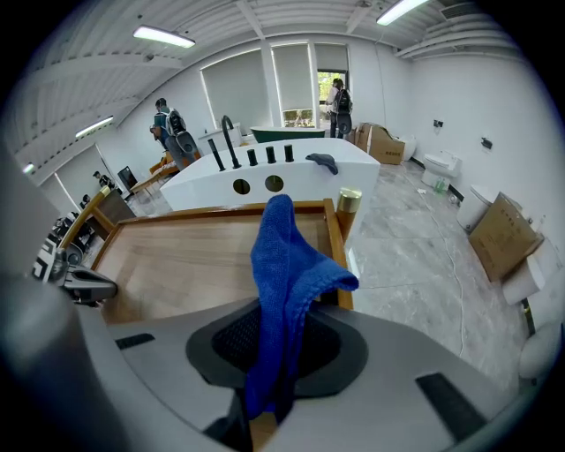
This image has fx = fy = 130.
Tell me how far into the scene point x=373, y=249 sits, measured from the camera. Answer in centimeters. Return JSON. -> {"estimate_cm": 88.0}
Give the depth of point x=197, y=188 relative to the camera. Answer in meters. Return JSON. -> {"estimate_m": 0.792}
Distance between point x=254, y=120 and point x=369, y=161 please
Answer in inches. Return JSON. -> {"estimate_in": 136.3}
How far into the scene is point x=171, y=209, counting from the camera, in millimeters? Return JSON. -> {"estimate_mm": 1763}
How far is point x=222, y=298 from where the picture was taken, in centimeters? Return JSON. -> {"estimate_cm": 12.9}
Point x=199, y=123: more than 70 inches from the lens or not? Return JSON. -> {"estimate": true}
